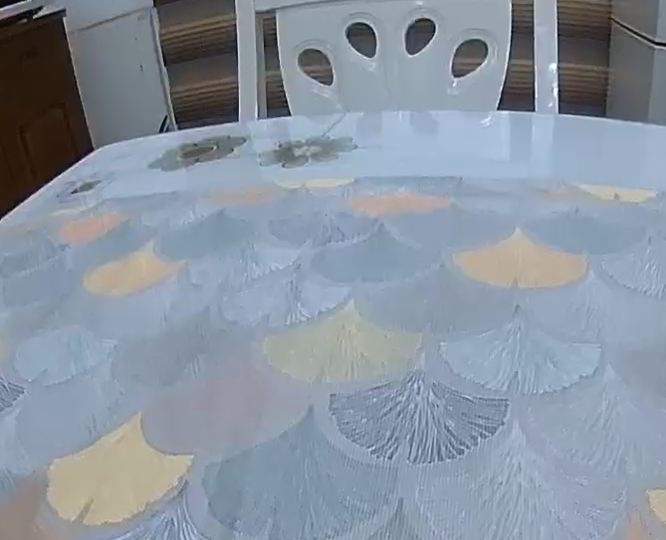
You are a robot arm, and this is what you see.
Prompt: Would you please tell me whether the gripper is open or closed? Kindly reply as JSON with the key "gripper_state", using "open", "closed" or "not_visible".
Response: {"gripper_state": "not_visible"}

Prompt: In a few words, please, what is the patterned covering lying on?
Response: On the white table

Prompt: Check which of the table at (431, 361) and the spot at pixel (456, 127) is farther from the camera. Reply in plain English.
Response: The spot at pixel (456, 127) is further away.

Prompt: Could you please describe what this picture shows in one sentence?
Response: A glossy white table partly covered by a blue-grey mat with a fan-shaped leaf pattern in blue, yellow and peach, with a white chair with teardrop-shaped cut-outs behind it.

